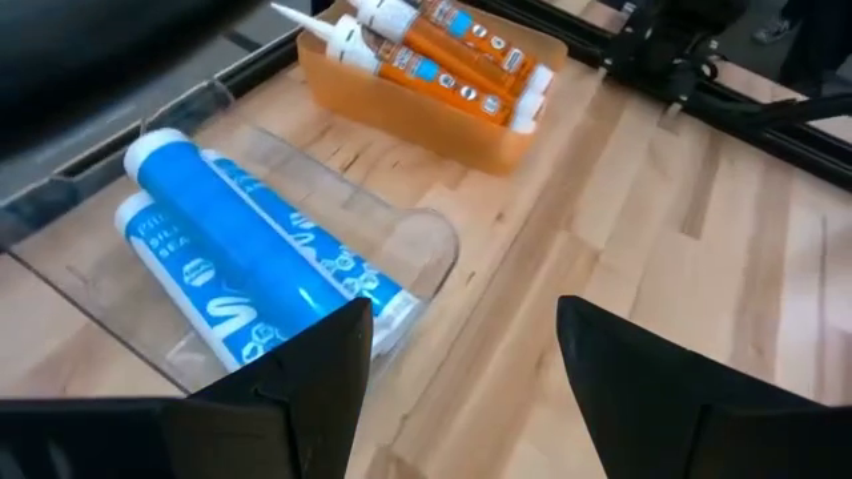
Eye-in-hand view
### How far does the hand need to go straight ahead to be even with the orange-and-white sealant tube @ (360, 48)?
Around 36.2 centimetres

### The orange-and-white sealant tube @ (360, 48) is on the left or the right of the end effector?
Left

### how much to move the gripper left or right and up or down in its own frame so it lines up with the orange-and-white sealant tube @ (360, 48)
Left by 7.9 centimetres, up by 9.1 centimetres

